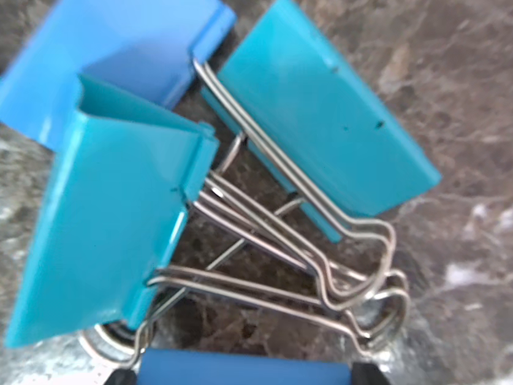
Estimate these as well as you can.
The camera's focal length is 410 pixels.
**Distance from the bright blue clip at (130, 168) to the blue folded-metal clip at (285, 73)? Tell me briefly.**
3.9 cm or so.

